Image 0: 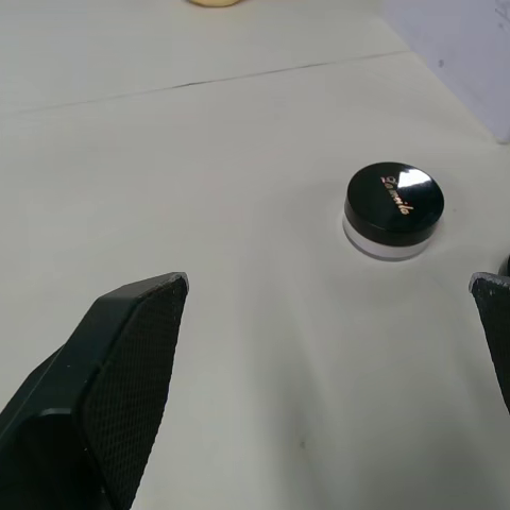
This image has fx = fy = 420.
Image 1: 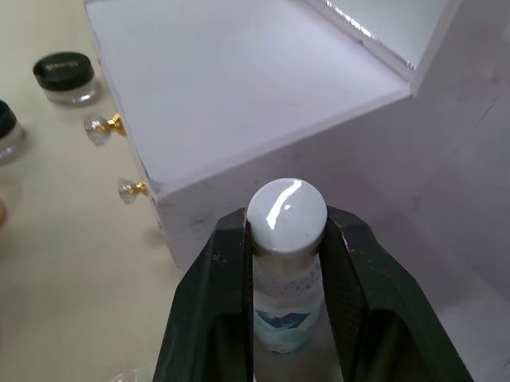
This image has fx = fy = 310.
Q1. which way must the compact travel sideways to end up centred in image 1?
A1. right

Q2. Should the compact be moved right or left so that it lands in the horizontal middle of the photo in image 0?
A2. left

